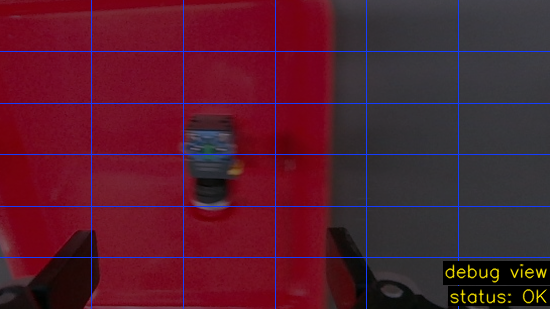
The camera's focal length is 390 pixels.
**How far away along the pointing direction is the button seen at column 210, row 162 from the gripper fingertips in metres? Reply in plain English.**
The forward distance from the fingertips along the gripper's pointing direction to the button seen at column 210, row 162 is 0.118m.

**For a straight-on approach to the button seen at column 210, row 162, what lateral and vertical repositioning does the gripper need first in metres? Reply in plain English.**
The lateral and vertical move bringing the gripper in line with the button seen at column 210, row 162 is 0.010m left and 0.011m up.

